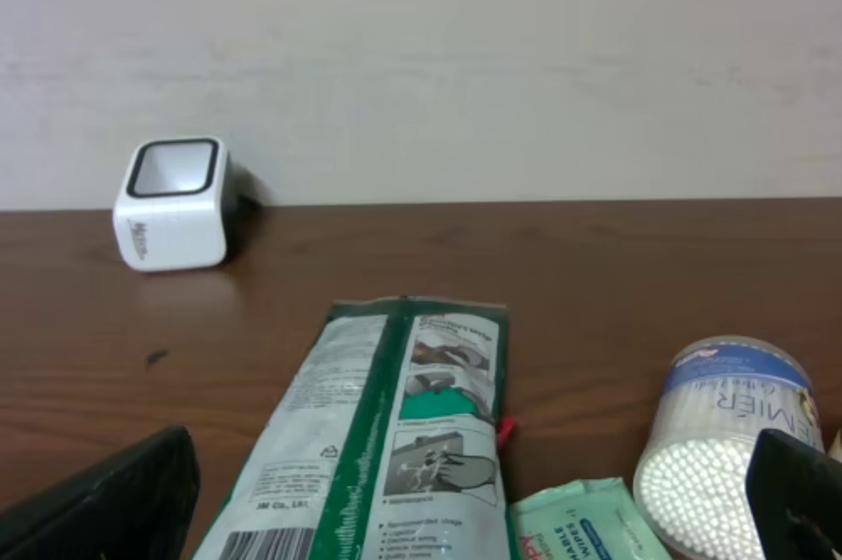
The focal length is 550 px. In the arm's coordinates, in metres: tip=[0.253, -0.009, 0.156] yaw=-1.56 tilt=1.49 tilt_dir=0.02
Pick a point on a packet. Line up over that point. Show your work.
Packet: at (585, 538)
Where the gripper would land: below the picture
Error right in the picture ≈ 0.046 m
Error up in the picture ≈ 0.091 m
Picture right, in the arm's axes = (cos(yaw), sin(yaw)) = (cos(-1.56), sin(-1.56)) = (0.011, -1.000)
Picture up, in the arm's axes = (-sin(yaw), cos(yaw)) = (1.000, 0.011)
Move = error right × picture right + error up × picture up = 0.046 × (0.011, -1.000) + 0.091 × (1.000, 0.011) = (0.092, -0.045) m
Goal = tip + move = (0.253, -0.009) + (0.092, -0.045) = (0.345, -0.054) m
Length of the move = √(0.092² + (-0.045)²) = 0.102 m
Lined up to begin with (within 0.02 m)? 0.102 ≥ 0.02, so no
